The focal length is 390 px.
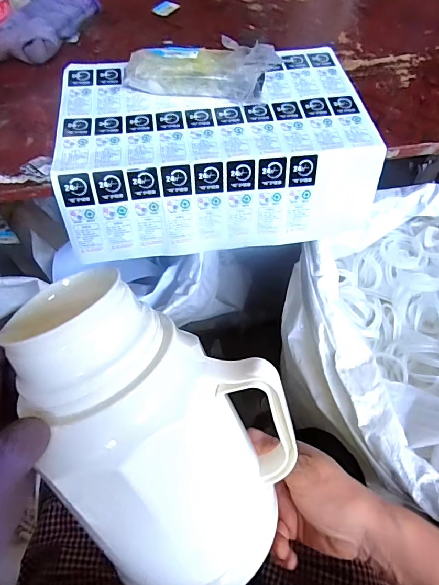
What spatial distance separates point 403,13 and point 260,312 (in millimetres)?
620

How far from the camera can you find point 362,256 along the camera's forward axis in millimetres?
563

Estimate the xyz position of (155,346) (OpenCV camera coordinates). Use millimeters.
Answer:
(-37, 32, 228)

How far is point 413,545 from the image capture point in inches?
10.89

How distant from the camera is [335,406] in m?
0.457

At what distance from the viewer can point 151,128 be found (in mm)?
377

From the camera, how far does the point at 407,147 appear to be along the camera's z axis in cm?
36.9

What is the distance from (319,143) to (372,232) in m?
0.207

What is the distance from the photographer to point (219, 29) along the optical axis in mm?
460

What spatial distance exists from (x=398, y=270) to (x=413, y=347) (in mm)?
110

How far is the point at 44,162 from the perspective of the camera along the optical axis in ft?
1.161

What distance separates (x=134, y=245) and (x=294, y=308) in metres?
0.239

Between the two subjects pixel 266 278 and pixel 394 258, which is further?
pixel 266 278

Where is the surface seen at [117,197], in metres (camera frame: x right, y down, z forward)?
(-0.094, -0.088, 0.358)

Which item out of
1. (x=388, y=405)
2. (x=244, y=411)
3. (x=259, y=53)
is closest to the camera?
(x=259, y=53)

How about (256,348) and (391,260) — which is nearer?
(391,260)

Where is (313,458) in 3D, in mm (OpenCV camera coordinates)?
(75, 133, 311)

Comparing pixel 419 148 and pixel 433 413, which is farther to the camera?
pixel 433 413

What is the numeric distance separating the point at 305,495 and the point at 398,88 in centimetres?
40.5

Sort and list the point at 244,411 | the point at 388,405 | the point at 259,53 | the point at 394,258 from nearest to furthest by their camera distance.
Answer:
1. the point at 259,53
2. the point at 388,405
3. the point at 394,258
4. the point at 244,411

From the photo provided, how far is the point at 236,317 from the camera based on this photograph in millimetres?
846

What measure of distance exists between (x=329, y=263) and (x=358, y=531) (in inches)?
12.01

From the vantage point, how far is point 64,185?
0.344m
